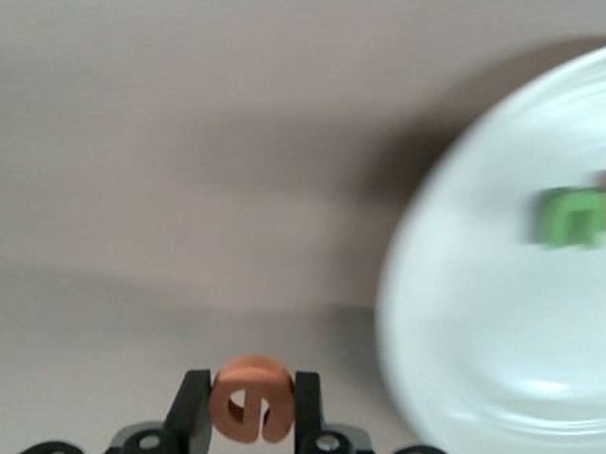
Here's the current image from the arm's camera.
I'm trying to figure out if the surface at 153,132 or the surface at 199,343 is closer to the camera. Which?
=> the surface at 153,132
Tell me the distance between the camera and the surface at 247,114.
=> about 7.7 in
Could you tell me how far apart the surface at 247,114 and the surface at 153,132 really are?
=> about 1.4 in
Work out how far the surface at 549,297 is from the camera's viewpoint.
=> about 8.7 in
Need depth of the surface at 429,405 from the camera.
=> about 9.0 in
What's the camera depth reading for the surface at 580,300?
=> about 8.8 in
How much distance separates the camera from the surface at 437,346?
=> about 8.8 in
